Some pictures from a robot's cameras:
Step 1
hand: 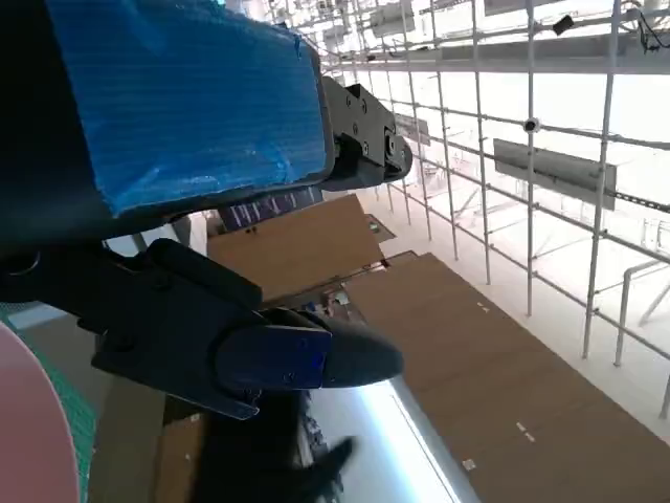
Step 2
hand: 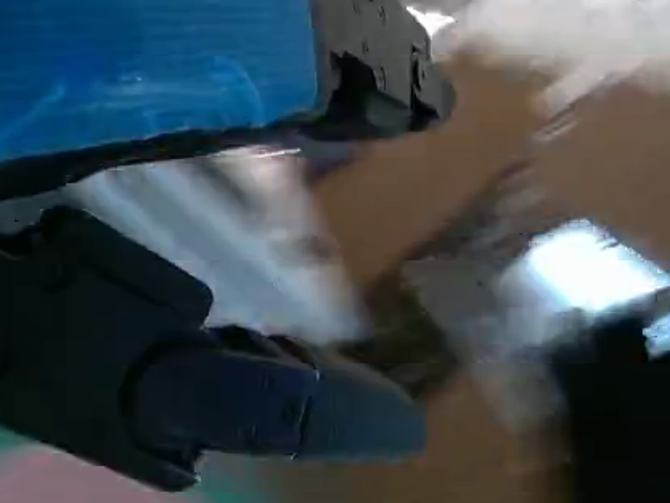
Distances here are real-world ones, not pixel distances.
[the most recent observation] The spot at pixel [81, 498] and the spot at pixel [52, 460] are 0.1 feet apart.
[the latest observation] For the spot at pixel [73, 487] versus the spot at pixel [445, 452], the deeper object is the spot at pixel [445, 452].
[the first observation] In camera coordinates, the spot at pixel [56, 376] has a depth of 1.5 feet.
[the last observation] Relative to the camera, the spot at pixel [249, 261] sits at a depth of 3.7 feet.
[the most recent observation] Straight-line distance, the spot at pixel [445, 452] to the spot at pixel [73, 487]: 7.6 feet.
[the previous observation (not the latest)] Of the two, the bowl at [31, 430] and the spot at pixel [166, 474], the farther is the spot at pixel [166, 474].
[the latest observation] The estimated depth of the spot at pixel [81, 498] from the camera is 1.1 feet.
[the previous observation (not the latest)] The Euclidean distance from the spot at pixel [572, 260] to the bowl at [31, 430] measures 12.6 feet.
